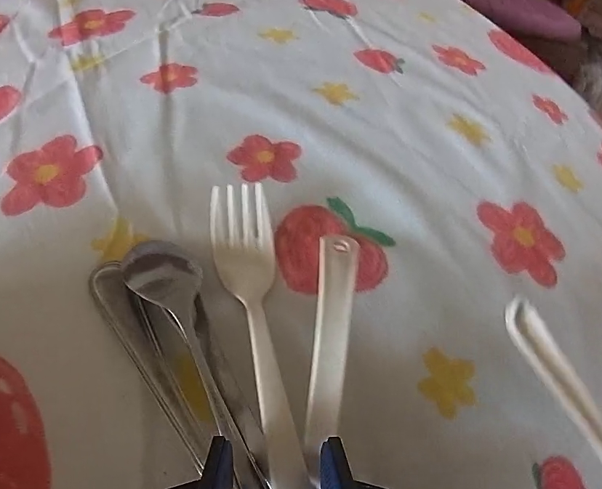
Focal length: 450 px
Report the depth value at the white spoon handle at (328,333). (in mm) Use a full sentence.
Seen from the camera, the white spoon handle at (328,333) lies at a depth of 164 millimeters.

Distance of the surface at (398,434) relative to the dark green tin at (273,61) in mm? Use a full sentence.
There isn't a dark green tin in this view.

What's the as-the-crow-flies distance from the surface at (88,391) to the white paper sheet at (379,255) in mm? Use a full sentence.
No white paper sheet in view, so I can't say.

